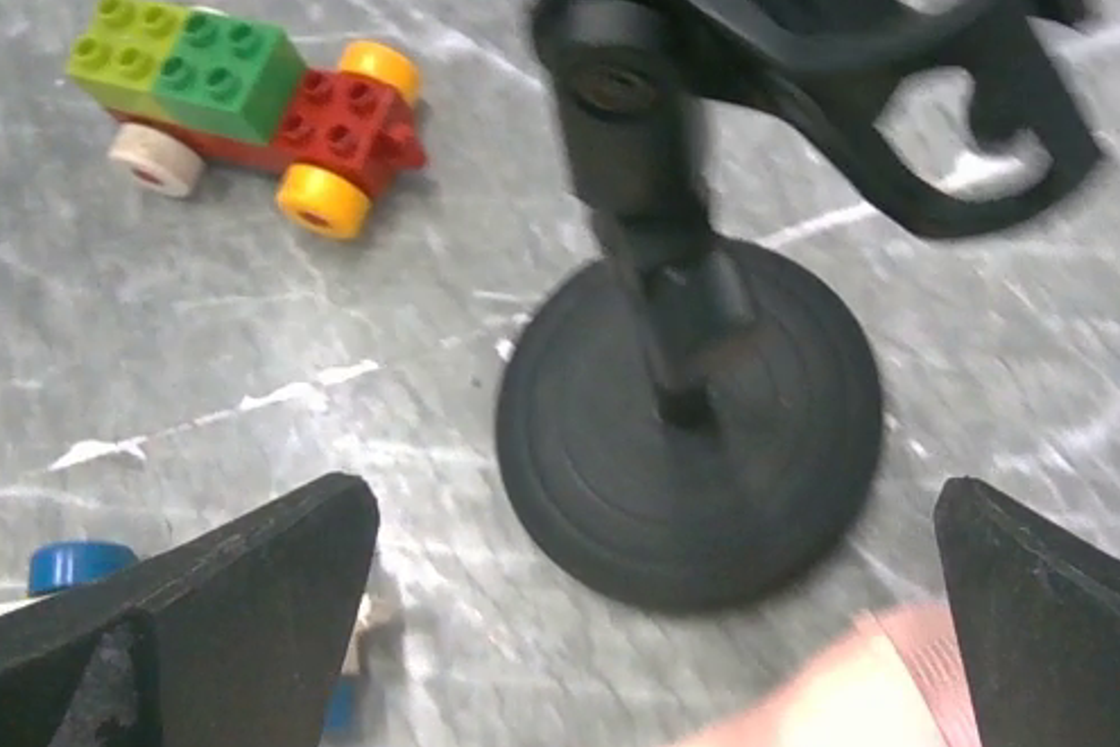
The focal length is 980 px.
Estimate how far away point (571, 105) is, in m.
0.130
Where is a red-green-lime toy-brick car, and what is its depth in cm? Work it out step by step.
Pixel: (197, 75)
Edge pixels: (72, 83), (425, 154)
Apparent span = √((425 - 72)² + (154 - 83)²) = 360 px
Physical span ≈ 11.3 cm
Depth = focal length · physical span / apparent span = 980 · 11.3 / 360 = 30.8 cm
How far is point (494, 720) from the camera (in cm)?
27.6
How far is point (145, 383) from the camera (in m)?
0.319
